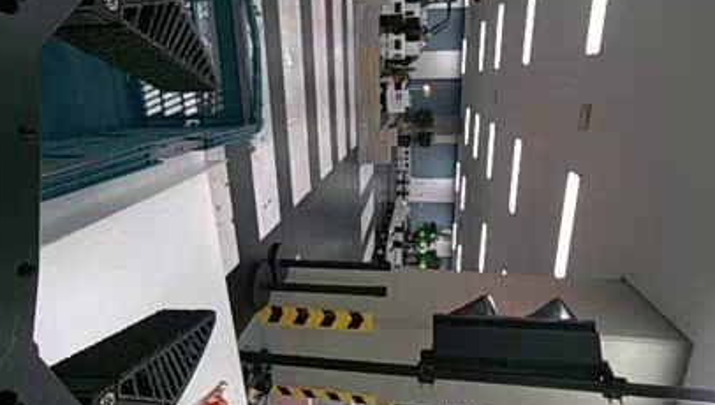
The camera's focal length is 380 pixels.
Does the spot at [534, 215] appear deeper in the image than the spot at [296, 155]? yes
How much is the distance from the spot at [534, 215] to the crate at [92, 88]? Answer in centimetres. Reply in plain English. It's about 555 centimetres.
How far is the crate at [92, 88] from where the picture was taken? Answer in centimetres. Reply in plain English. The crate at [92, 88] sits about 40 centimetres away.
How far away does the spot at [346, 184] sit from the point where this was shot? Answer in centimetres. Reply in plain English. Roughly 569 centimetres.
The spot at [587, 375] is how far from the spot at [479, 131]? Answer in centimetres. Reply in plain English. approx 888 centimetres
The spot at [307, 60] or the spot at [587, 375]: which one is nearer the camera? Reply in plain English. Going with the spot at [587, 375].
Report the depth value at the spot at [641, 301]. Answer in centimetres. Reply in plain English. 263 centimetres or so.
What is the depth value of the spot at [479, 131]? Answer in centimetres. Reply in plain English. Roughly 984 centimetres from the viewpoint.
